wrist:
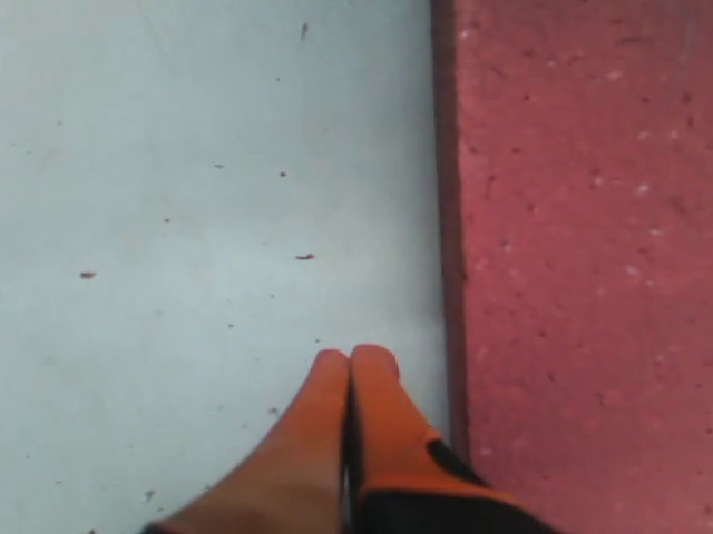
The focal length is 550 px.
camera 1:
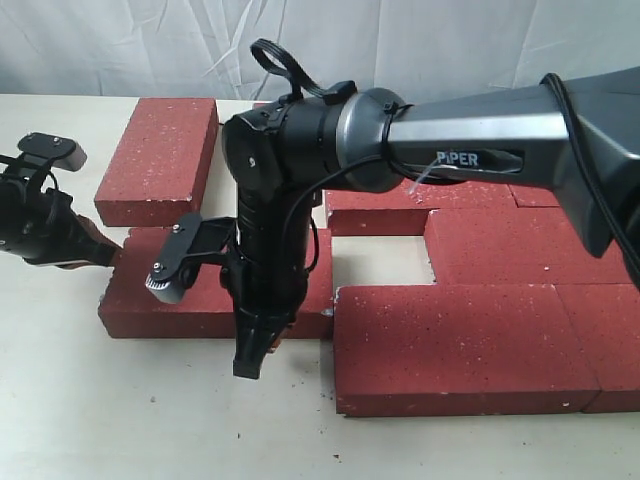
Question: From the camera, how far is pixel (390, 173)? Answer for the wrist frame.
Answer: 14.8 centimetres.

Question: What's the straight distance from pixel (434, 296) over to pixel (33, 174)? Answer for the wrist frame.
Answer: 11.8 centimetres.

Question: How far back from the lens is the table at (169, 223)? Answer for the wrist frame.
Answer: 15.6 centimetres.

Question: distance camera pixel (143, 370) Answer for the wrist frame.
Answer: 16.8 centimetres.

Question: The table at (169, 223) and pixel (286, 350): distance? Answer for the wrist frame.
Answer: 5.0 centimetres.

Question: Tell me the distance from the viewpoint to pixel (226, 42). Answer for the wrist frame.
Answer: 14.3 centimetres.

